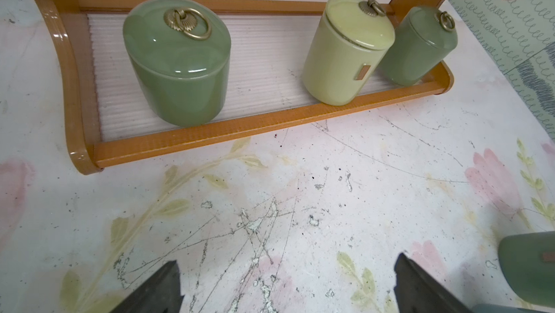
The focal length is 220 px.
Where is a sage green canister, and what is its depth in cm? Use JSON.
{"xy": [177, 41], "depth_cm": 15.5}
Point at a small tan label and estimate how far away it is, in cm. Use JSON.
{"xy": [365, 67], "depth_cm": 23.1}
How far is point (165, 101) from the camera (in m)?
0.181
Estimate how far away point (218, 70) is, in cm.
17.2
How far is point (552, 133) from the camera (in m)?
0.520
